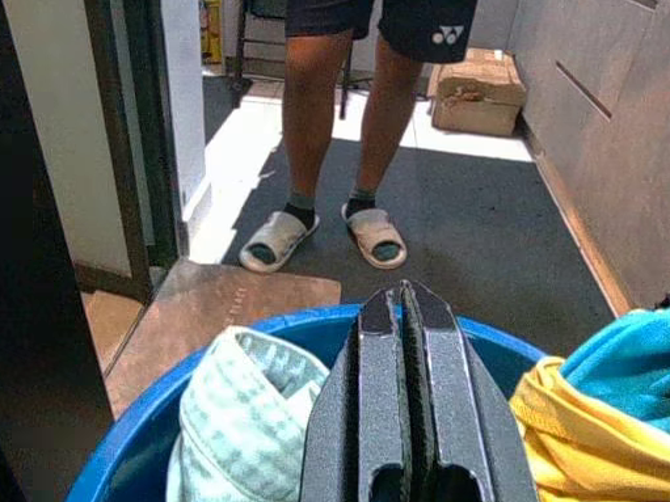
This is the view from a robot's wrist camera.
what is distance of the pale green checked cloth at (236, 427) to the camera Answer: 24.3 cm
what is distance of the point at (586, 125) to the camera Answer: 133.4 cm
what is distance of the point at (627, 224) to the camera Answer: 111.2 cm
